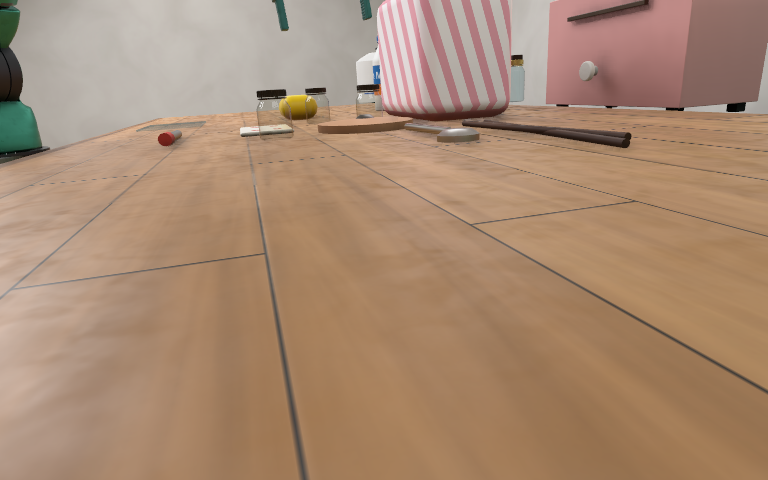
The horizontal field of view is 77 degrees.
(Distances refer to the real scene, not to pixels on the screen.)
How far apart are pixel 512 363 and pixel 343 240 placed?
0.135m

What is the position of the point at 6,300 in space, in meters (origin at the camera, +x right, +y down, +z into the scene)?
(-0.156, 0.025, 0.201)

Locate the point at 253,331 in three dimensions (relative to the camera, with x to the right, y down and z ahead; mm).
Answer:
(-43, 30, 162)

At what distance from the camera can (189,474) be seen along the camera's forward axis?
0.334 feet

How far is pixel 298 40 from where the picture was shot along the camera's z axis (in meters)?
3.403

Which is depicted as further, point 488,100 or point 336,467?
point 488,100

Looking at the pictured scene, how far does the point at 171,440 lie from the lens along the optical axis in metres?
0.112

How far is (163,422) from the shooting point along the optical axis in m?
0.119

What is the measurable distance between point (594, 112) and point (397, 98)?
0.415 meters

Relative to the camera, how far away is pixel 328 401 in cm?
12.3

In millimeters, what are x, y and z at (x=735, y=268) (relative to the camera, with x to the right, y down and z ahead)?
(136, 11, 188)

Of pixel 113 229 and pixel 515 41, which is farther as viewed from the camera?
pixel 515 41

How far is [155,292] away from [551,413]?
0.160 m

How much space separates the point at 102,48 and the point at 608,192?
3.595m

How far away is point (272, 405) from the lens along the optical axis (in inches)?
4.83

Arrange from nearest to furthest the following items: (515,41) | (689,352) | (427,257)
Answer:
(689,352) → (427,257) → (515,41)

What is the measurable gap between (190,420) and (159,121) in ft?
6.166

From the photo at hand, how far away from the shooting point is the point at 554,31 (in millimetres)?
1280

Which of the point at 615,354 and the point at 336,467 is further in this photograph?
the point at 615,354

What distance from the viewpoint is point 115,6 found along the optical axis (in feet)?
10.023

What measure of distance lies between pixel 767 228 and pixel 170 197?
15.33 inches

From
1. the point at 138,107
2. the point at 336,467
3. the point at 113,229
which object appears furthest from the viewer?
the point at 138,107

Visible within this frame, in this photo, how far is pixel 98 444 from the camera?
4.43 inches
